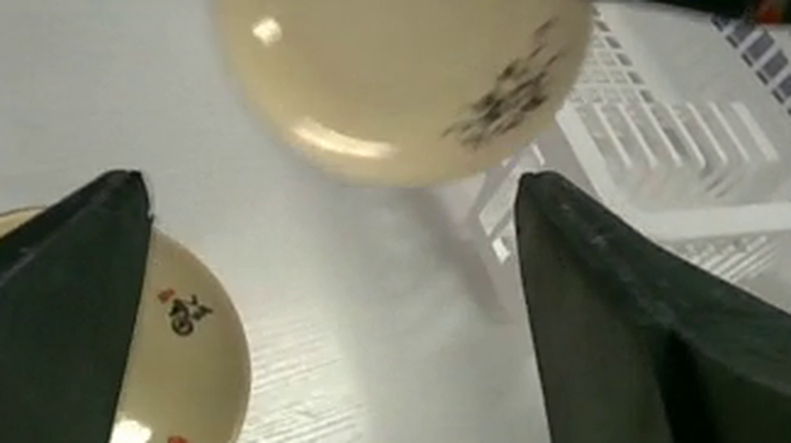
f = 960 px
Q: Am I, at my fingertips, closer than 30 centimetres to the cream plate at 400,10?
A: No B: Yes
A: B
